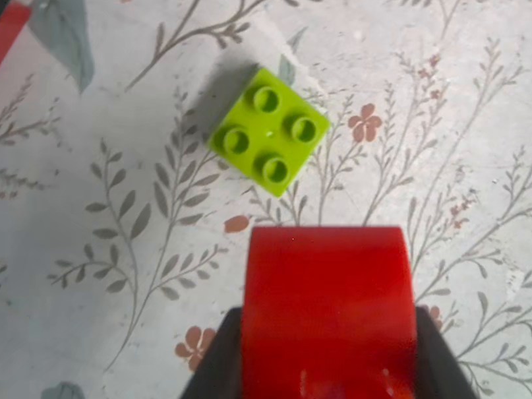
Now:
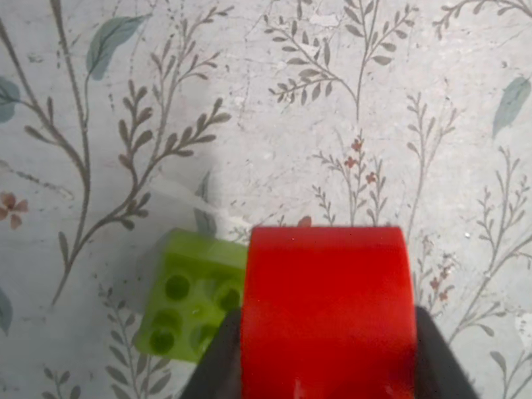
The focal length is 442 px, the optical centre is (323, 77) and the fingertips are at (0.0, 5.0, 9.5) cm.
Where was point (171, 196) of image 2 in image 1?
[267, 34]
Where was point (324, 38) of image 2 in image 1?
out of view
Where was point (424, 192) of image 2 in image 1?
[473, 127]
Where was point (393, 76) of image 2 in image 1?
[482, 14]
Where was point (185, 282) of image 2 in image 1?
[275, 99]
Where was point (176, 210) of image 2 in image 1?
[266, 48]
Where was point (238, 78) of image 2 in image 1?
out of view
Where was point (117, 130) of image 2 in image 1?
out of view
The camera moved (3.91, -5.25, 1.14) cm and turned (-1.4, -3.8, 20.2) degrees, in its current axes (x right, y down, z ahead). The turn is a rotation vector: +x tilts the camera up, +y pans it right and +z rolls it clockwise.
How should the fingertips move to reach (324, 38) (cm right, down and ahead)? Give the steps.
In image 1: out of view, so can't triangulate
Depth ≈ 16.5 cm
Right of the camera = (x − centre x) × depth ÷ focal length = (324 − 323) × 16.5 ÷ 442 = 0.0 cm
Down from the camera = (y − centre y) × depth ÷ focal length = (38 − 77) × 16.5 ÷ 442 = -1.5 cm
From the fingertips = (right, down, depth) − fingertips = (0.0, -1.5, 16.5) − (0.0, 5.0, 9.5) = (0.0, -6.5, 7.0) cm
Between the fingers? no
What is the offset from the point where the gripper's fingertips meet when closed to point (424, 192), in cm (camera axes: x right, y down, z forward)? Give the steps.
In image 1: (473, 127)
Lens distortion: small
Corrected for the turn = (473, 127) rotated by (1.4, 3.8, -20.2) degrees = (512, 56)
Shift in y = 56 − 192 = -136 px
Pixels from centre = 56 − 77 = -21 px
Depth = (focal length × move down − pixels from centre × move ahead) ÷ shift = (442 × (-5.25) − (-21) × 1.14) ÷ (-136) = (-2320.5 − (-23.94)) ÷ (-136) = -2296.56 ÷ (-136) = 16.9 cm
Right of the camera ≈ 3.9 cm
Down from the camera ≈ 4.1 cm
From the fingertips = (right, down, depth) − fingertips = (3.9, 4.1, 16.9) − (0.0, 5.0, 9.5) = (3.9, -0.9, 7.4) cm
Between the fingers? no
